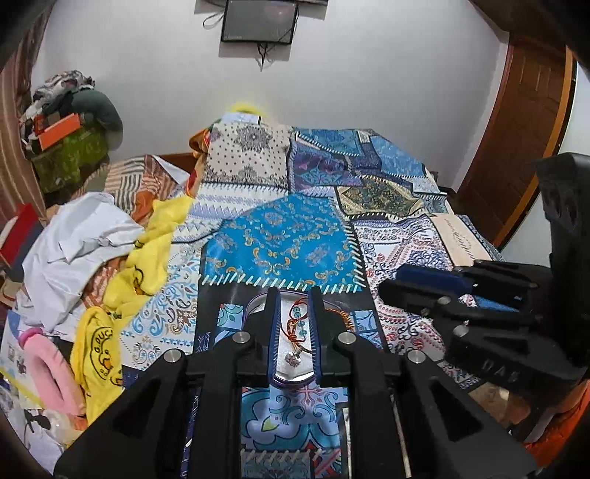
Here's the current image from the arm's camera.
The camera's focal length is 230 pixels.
**Question:** Say which is nearer to the lens: the spot at pixel (x=170, y=351) or the spot at pixel (x=312, y=88).
**Answer:** The spot at pixel (x=170, y=351).

**Question:** What depth does the camera see the spot at pixel (x=111, y=149) at (centimetres)? Write numbers in words.
**Answer:** One hundred twelve centimetres.

**Question:** Please tell me whether the spot at pixel (x=167, y=93) or the spot at pixel (x=185, y=143) is farther from the camera.
**Answer:** The spot at pixel (x=185, y=143).

**Question:** What depth would a depth sensor at the camera report for the spot at pixel (x=171, y=190) (centimetres)? Write numbers in words.
**Answer:** Seventy-five centimetres.

**Question:** What distance separates the spot at pixel (x=317, y=45) from the camera (centimetres)? Write numbers in words.
**Answer:** Ninety-eight centimetres.

**Question:** Could you work out the distance between the spot at pixel (x=167, y=93) and the spot at pixel (x=171, y=190) (centimetres)? Write numbers in words.
**Answer:** Eighty-two centimetres.

**Question:** how far away is the spot at pixel (x=170, y=351) from the spot at pixel (x=312, y=88)
(Unit: centimetres) Write numbers in words.
**Answer:** One hundred forty-nine centimetres.

